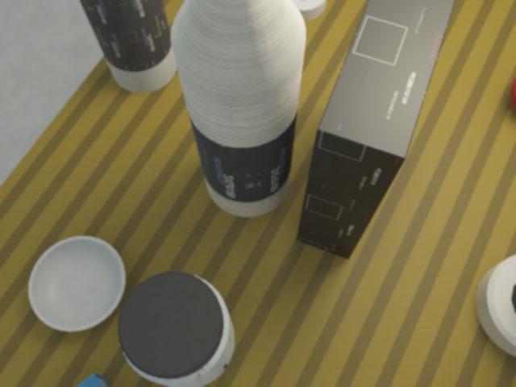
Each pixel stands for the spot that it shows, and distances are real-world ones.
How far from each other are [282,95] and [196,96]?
58 mm

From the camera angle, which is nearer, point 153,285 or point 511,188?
point 153,285

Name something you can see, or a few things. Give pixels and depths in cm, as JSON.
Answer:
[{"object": "jar", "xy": [176, 330], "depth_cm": 39.1}]

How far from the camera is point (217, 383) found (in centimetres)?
48.5

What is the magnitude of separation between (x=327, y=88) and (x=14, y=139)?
1.349 meters

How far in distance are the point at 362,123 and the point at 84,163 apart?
0.350m

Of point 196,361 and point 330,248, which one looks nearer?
point 196,361

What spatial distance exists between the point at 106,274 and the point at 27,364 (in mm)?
106

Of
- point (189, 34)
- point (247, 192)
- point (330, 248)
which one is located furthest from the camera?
point (330, 248)

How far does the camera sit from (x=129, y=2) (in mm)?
475

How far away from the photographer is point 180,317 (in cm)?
39.5

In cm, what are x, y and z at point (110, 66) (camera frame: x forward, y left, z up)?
(57.7, 16.0, 13.8)

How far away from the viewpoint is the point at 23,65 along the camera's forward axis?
69.40 inches

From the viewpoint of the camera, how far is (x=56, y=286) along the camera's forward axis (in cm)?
51.5

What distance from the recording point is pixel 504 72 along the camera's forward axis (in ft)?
1.998

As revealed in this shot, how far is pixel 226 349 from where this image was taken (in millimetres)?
426

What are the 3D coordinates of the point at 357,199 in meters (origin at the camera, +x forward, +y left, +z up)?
(0.392, -0.073, -0.004)

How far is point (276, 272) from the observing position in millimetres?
523
